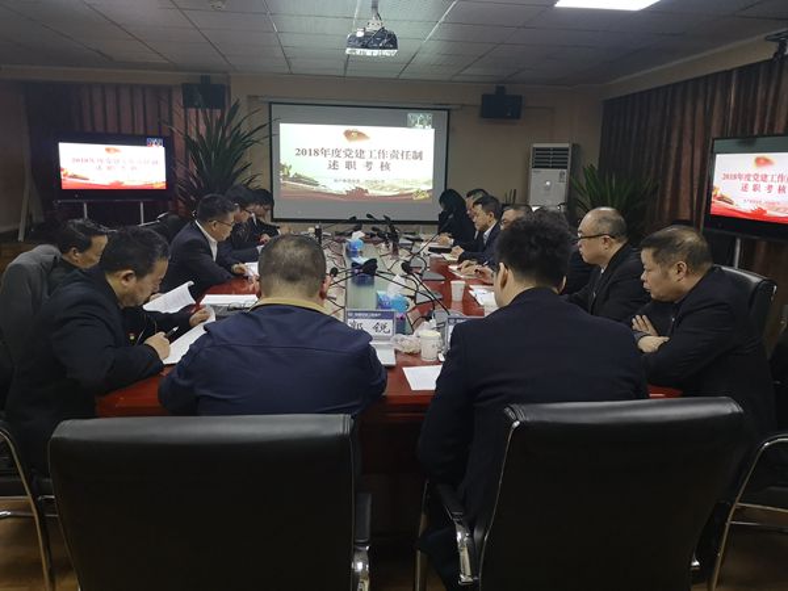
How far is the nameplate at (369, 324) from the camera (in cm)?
237.4
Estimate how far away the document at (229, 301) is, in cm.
320.5
